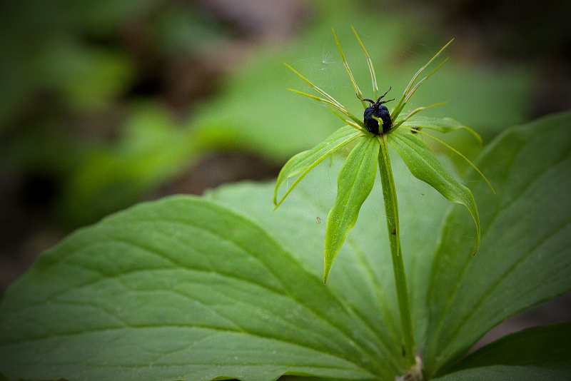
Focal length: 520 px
- How wide do my fingers need to spread to hold the ripe dark fruit? Answer in mm.
- 7 mm
- I'd like the real length of the green stem at x=396, y=250, please.
1. 64 mm
2. 35 mm
- 1
- Measure how far the paris quadrifolia plant at x=365, y=168 and the ripe dark fruit at x=378, y=114 are from each other. Answer in mm.
- 14 mm
- Longest side of the ripe dark fruit — how long? Answer in mm.
- 12 mm
